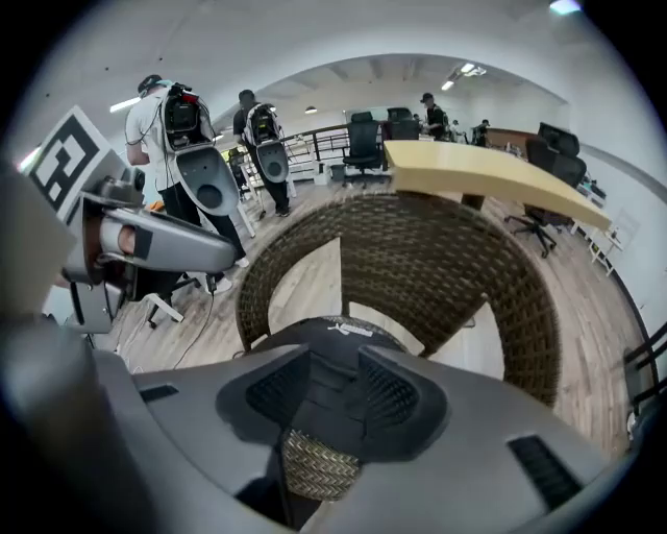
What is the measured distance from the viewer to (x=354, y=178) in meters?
2.802

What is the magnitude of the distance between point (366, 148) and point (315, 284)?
2.469 metres

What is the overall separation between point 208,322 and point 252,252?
2.538 ft

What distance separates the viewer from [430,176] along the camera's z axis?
18.2 cm

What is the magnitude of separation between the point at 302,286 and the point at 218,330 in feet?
2.264

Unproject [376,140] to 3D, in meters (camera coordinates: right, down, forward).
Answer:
(0.655, -2.078, 2.095)

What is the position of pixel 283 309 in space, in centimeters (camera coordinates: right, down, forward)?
(-33.5, 26.4, 95.8)

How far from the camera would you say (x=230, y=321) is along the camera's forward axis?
0.950 metres

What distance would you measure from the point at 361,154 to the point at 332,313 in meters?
2.628

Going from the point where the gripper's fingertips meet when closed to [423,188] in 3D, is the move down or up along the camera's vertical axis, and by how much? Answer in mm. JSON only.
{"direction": "up", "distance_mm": 168}

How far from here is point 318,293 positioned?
3.337ft

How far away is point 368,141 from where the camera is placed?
6.998 feet

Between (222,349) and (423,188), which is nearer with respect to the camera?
(423,188)

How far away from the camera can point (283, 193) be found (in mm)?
1886

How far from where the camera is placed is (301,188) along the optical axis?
282.6cm

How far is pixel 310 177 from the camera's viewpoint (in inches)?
123.11

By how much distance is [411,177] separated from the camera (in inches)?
7.58

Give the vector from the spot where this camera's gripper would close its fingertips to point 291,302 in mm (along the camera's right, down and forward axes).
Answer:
(-287, 175, 879)

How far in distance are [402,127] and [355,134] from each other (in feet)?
3.047

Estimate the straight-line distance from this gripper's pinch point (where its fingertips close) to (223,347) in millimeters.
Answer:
1108

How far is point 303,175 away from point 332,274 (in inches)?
117.63

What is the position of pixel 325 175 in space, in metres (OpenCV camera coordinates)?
(-0.200, -1.722, 2.673)
